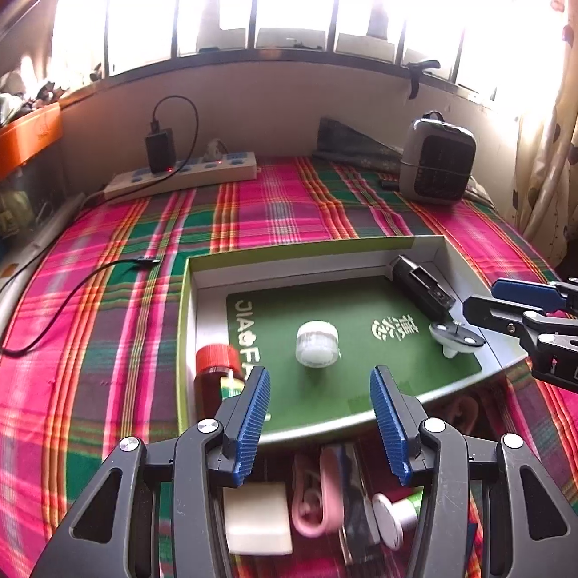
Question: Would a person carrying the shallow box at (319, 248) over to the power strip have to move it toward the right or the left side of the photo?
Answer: left

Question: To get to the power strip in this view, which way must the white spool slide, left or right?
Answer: left

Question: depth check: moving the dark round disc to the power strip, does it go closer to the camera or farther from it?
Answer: farther

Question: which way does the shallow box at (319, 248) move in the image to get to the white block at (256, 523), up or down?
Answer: down

